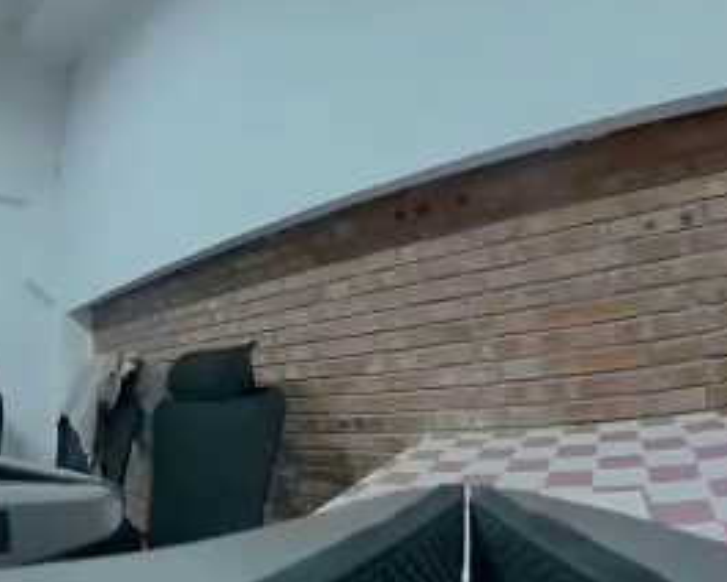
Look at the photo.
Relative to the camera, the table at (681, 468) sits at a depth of 0.52 m.
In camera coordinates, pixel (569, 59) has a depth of 0.74 m.
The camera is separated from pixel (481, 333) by 1.02 m.
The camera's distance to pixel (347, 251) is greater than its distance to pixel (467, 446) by 0.33 m.
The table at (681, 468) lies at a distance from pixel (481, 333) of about 0.57 m.
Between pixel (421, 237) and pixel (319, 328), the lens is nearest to pixel (421, 237).
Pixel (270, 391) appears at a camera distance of 1.20 m.
